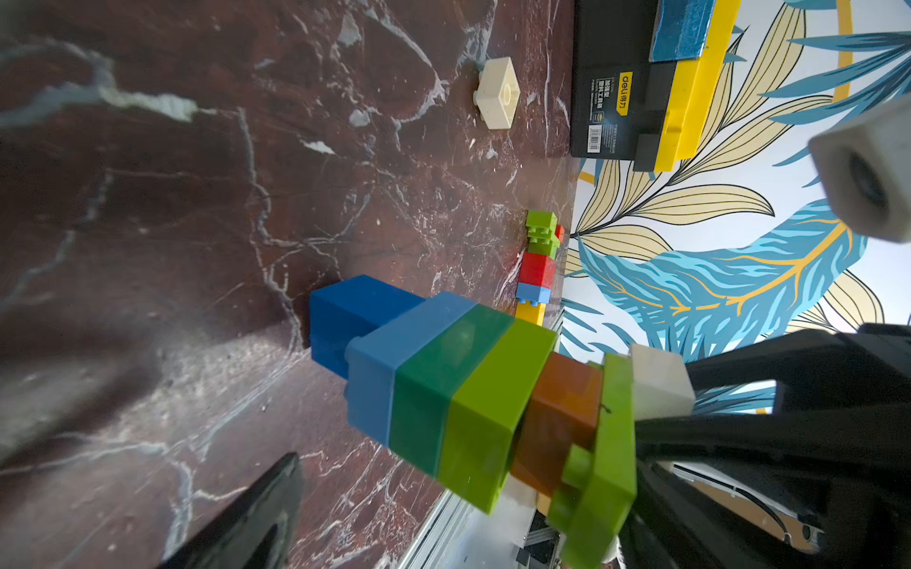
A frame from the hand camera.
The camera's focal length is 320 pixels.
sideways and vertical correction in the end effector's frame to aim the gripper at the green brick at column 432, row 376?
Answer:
In gripper coordinates, pointing the fingers straight at the green brick at column 432, row 376 calls for a shift of 0.007 meters to the left and 0.023 meters up.
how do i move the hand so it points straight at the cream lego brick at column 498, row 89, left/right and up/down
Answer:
Roughly 0.031 meters to the right and 0.101 meters up.
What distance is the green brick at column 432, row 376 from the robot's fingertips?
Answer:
0.026 meters.
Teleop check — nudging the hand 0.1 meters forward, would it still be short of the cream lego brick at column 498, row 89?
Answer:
Yes.
